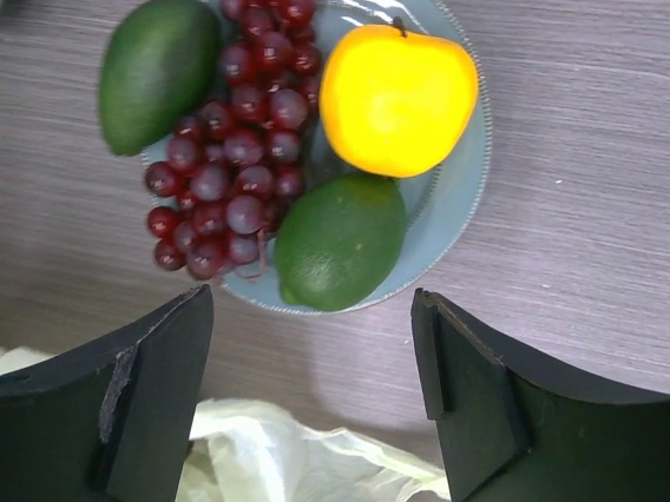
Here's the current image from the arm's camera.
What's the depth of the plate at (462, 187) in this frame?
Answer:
roughly 27.0 cm
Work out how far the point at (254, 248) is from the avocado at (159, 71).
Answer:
roughly 10.6 cm
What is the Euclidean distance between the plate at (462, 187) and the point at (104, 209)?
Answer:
roughly 25.4 cm
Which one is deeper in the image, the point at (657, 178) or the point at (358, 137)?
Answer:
the point at (657, 178)
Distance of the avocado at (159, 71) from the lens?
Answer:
roughly 24.0 cm
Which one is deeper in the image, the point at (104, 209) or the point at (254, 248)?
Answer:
the point at (104, 209)
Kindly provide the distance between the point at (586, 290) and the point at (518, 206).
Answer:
roughly 6.6 cm
